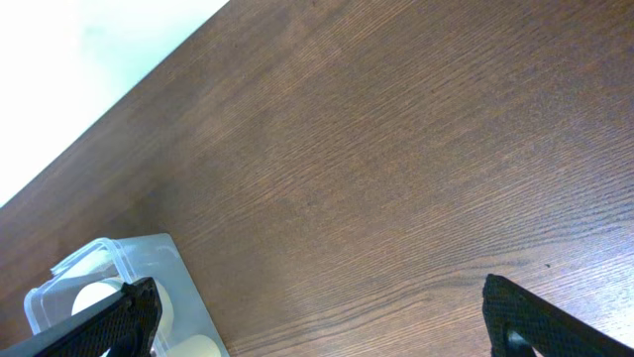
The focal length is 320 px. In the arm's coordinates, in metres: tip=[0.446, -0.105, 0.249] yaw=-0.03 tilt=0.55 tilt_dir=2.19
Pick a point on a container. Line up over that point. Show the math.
Container: pixel (129, 259)
Where the gripper would land: (401, 210)
Error right in the image ≈ -0.291 m
Error up in the image ≈ -0.061 m
Image right, in the arm's axes = (cos(yaw), sin(yaw)) = (cos(-0.03), sin(-0.03)) = (1.000, -0.030)
Image up, in the arm's axes = (-sin(yaw), cos(yaw)) = (0.030, 1.000)
Move = error right × image right + error up × image up = -0.291 × (1.000, -0.030) + (-0.061) × (0.030, 1.000) = (-0.293, -0.052) m
New position = tip + move = (0.446, -0.105) + (-0.293, -0.052) = (0.153, -0.157) m
Distance to move = √((-0.293)² + (-0.052)²) = 0.298 m
Lined up before moving (within 0.02 m)? 0.298 ≥ 0.02, so no
